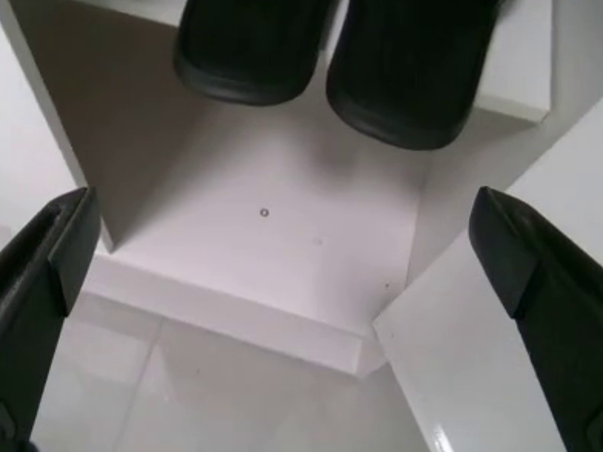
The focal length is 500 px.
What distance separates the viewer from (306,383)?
0.566 metres

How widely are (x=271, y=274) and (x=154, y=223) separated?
0.393 ft

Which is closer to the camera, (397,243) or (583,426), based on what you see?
(583,426)

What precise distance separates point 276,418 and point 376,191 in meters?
0.269

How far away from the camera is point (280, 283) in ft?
1.495

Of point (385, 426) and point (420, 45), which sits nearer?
point (420, 45)

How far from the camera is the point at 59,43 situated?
523mm

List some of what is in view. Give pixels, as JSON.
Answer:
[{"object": "black slippers", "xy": [349, 29]}]

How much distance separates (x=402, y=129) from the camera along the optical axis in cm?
25.0

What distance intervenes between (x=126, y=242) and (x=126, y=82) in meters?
0.180

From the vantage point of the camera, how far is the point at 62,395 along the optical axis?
1.722 ft

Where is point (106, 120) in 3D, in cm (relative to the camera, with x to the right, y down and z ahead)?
(-19.9, -10.8, 49.4)

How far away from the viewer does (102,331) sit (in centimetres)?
55.8

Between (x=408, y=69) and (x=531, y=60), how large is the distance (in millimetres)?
75

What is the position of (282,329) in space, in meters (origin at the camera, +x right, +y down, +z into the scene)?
(-0.024, 0.119, 0.577)

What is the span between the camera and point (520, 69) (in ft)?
0.916

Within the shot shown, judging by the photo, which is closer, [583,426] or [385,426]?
[583,426]

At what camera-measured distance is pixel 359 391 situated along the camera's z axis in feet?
1.872
